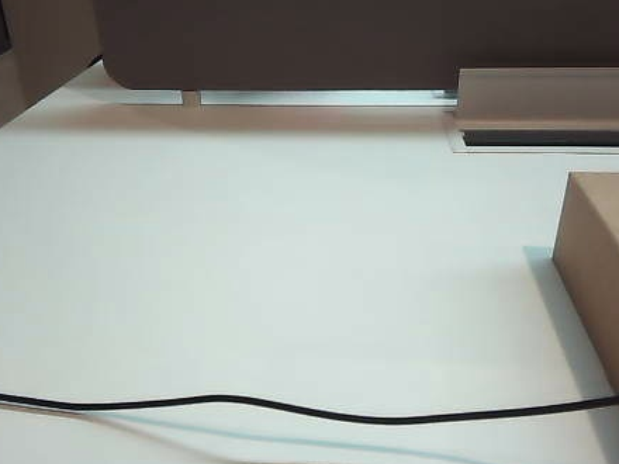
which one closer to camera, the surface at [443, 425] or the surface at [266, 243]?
The surface at [443, 425], by the look of it.
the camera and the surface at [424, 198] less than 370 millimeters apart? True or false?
False
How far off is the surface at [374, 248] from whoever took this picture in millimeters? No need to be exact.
Looks like 475 millimeters.
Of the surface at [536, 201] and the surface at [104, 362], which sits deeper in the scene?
The surface at [536, 201], I'd say.
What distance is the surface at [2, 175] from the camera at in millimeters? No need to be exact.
It's about 612 millimeters away.
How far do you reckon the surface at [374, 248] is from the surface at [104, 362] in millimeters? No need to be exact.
~212 millimeters
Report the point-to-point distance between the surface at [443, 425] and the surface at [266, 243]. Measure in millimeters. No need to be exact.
215 millimeters or so.
